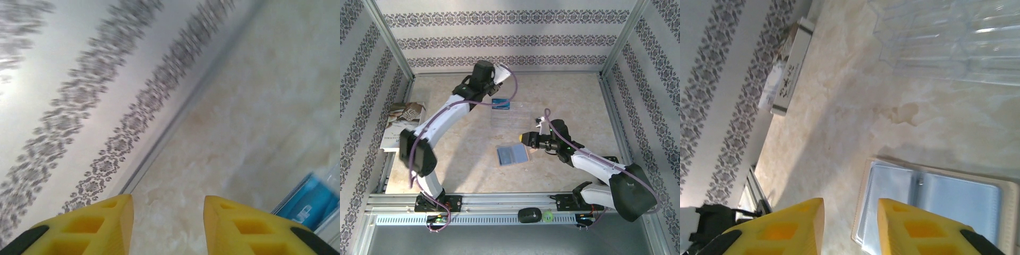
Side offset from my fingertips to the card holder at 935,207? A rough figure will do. 8 cm to the right
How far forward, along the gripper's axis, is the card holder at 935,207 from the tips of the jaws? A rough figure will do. 7 cm
